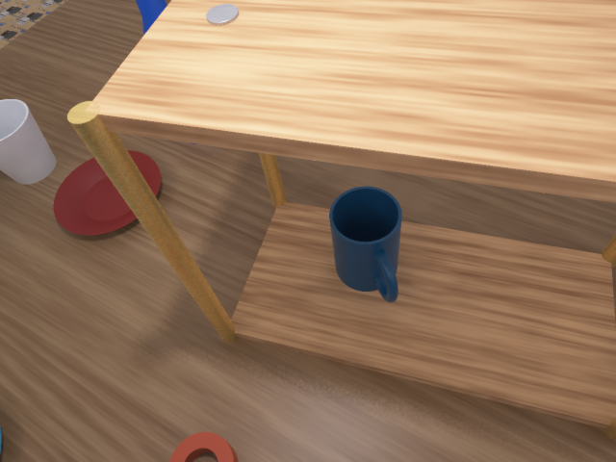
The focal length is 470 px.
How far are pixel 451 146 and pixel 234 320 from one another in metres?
0.34

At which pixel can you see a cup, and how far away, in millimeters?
[23, 144], 602 millimeters

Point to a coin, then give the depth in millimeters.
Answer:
[222, 14], 277 millimeters

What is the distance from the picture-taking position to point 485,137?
20.1 centimetres

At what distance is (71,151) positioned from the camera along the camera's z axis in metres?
0.68

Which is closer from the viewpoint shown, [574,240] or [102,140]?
[102,140]

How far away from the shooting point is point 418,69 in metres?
0.23

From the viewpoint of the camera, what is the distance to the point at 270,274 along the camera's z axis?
513 millimetres

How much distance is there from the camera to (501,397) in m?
0.41

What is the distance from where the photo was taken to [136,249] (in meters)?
0.57

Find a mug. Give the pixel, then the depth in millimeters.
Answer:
(367, 224), 499 millimeters

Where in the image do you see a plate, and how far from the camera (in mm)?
(98,198), 618 mm

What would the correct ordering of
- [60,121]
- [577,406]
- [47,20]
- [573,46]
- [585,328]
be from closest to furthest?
[573,46], [577,406], [585,328], [60,121], [47,20]

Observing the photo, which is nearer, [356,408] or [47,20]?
[356,408]

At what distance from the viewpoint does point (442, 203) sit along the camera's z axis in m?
0.56

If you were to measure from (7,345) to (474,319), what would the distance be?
50.0 centimetres

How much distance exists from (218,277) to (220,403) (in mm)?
141

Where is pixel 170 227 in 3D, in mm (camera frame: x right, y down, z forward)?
(-96, -2, 327)

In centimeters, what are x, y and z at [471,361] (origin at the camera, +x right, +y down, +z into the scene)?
(15.3, 12.2, 43.6)

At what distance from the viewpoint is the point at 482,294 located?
472 mm

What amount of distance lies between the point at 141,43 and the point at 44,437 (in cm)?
39.2
